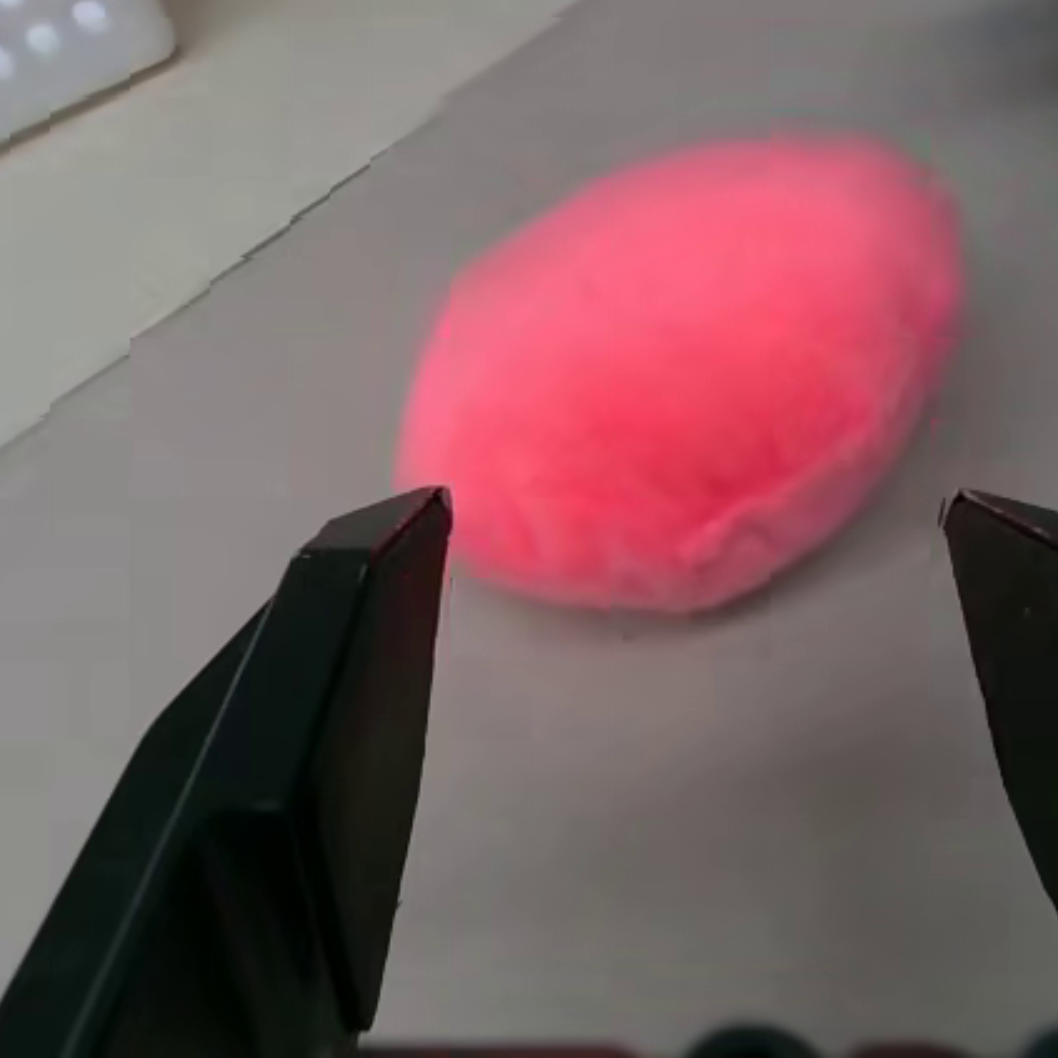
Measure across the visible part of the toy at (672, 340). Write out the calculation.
Real size ≈ 6.5 cm
Edge pixels: (572, 199), (816, 541)
Apparent size = sqrt((816 - 572)^2 + (541 - 199)^2) = 420 px
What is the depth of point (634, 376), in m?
0.137
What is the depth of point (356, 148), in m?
0.242
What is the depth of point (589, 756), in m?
0.139
